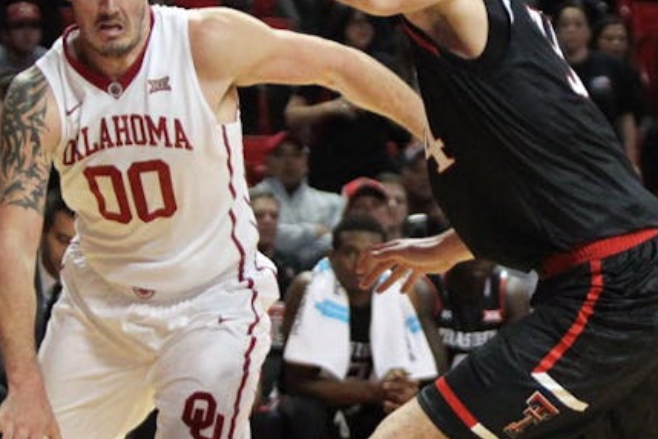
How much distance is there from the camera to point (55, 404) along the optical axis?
37.6 feet

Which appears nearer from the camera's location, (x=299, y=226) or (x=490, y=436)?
(x=490, y=436)

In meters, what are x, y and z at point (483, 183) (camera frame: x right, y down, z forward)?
(0.36, -0.08, 9.95)

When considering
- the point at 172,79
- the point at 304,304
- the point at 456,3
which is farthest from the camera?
the point at 304,304

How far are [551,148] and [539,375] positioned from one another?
1.80 ft

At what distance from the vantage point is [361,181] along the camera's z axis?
65.2 ft

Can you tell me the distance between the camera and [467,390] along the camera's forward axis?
966 centimetres

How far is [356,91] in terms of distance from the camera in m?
11.4

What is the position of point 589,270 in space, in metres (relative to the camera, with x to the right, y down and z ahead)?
(0.60, 0.12, 9.89)

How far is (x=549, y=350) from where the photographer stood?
383 inches

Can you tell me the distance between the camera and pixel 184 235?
11.6m

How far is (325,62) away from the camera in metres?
11.4

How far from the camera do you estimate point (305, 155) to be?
2228 cm

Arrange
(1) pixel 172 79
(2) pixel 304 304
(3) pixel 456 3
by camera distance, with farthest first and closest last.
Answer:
(2) pixel 304 304
(1) pixel 172 79
(3) pixel 456 3

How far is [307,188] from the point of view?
21856 millimetres

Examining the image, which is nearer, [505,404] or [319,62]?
[505,404]

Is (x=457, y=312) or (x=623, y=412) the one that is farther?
(x=457, y=312)

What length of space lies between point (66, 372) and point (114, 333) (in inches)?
6.5

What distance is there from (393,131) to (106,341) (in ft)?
42.2

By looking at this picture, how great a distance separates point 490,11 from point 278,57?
5.91 ft

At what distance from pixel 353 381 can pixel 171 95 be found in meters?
6.55

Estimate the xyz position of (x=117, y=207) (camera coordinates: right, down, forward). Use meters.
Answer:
(-0.56, -0.03, 11.36)

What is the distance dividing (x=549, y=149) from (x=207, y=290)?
2.01 metres
